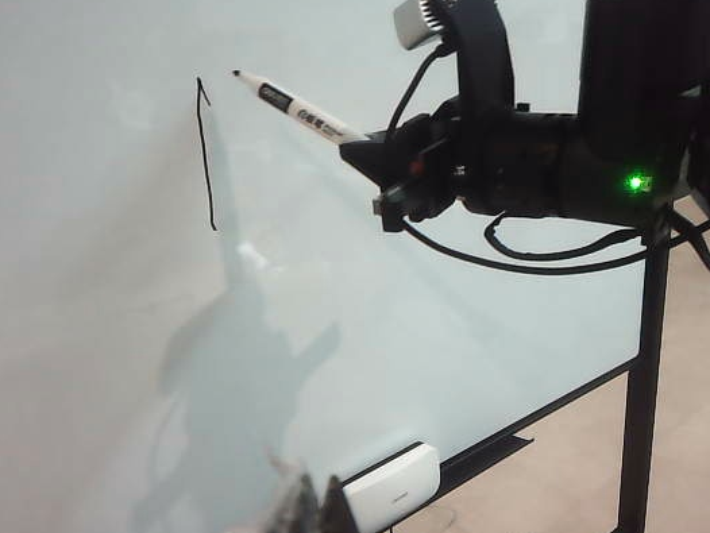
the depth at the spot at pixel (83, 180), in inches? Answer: 17.4
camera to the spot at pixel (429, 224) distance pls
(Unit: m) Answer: 0.628
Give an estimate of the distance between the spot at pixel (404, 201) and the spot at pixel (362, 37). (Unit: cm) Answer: 26.6
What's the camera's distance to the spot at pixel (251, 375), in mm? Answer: 561
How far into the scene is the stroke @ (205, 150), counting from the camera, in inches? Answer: 19.1
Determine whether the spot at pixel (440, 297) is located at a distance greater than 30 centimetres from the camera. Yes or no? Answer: Yes
